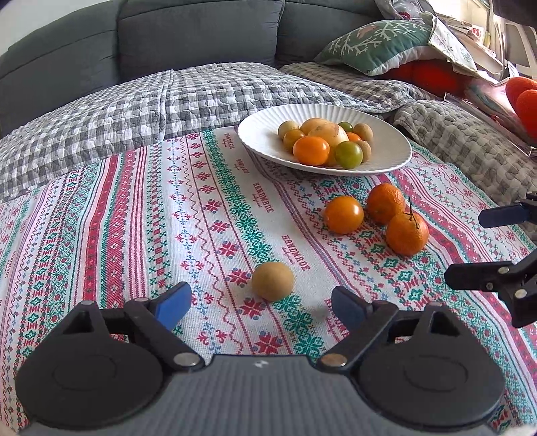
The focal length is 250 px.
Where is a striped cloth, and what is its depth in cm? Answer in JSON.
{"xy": [194, 209], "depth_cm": 23.5}
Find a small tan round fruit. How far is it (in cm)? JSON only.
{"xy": [286, 126], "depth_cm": 29.2}
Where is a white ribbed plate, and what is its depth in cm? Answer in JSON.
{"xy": [258, 130], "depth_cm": 30.3}
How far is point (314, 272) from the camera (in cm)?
18.1
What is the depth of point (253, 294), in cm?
17.0
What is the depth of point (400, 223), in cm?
18.1
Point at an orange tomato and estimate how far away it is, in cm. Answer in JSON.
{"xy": [312, 150], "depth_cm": 23.2}
